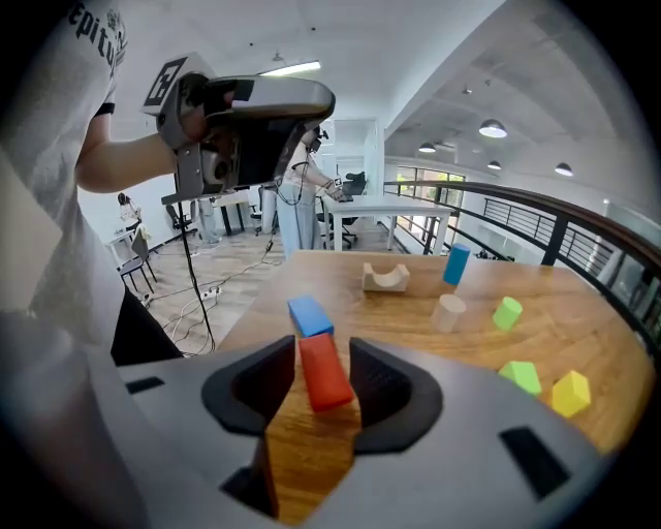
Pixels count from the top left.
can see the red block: yes
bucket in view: no
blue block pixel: <311, 314>
